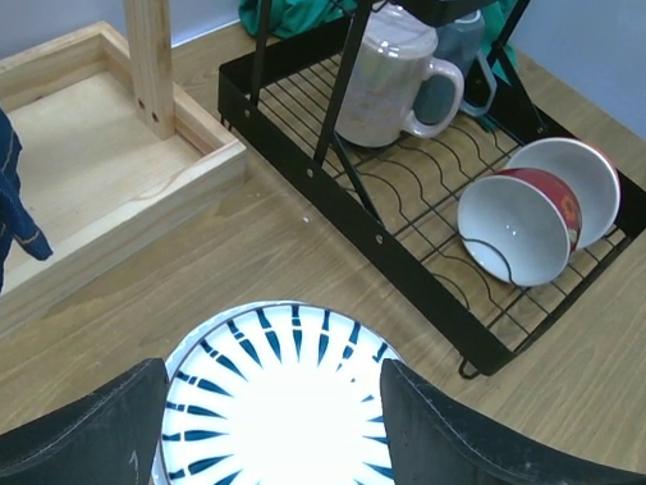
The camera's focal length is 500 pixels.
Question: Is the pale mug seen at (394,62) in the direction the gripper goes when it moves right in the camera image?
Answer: yes

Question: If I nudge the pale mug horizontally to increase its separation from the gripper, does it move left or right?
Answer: right

